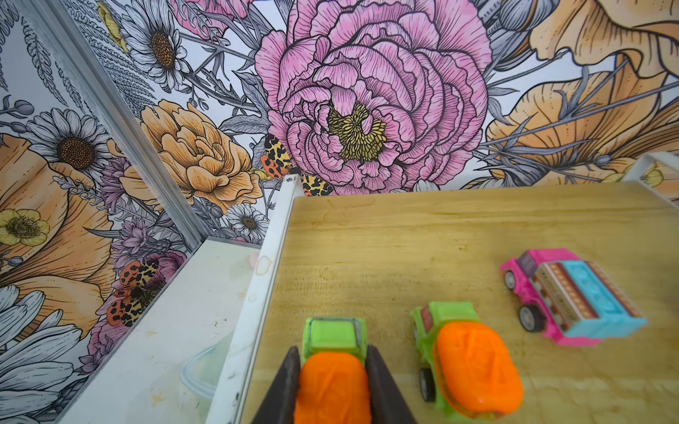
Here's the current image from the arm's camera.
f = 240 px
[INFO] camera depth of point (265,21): 0.32 m
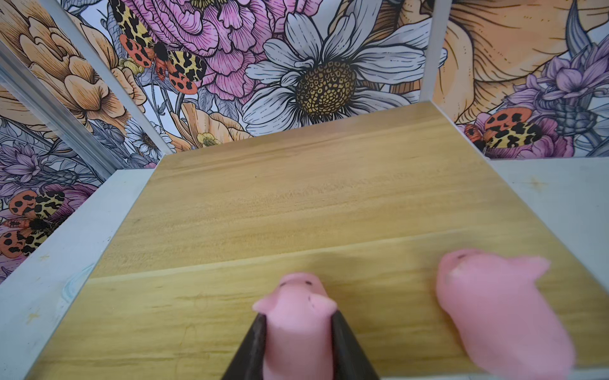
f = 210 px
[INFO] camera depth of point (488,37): 0.27 m
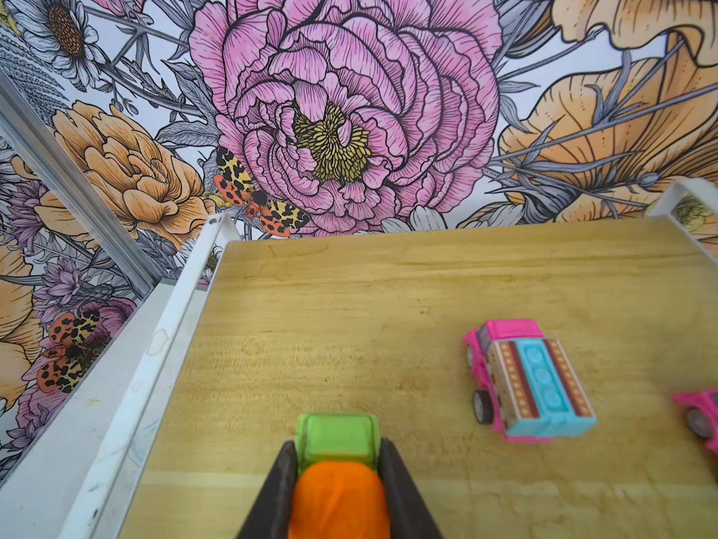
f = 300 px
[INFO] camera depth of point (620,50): 0.27 m
